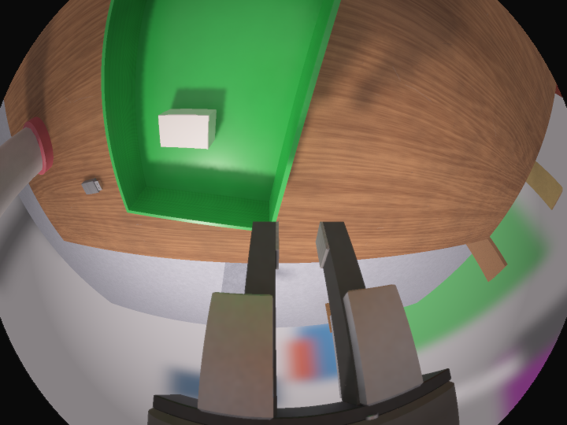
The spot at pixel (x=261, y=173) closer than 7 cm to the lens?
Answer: No
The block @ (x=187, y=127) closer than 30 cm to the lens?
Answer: Yes
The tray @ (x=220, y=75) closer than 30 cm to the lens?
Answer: Yes
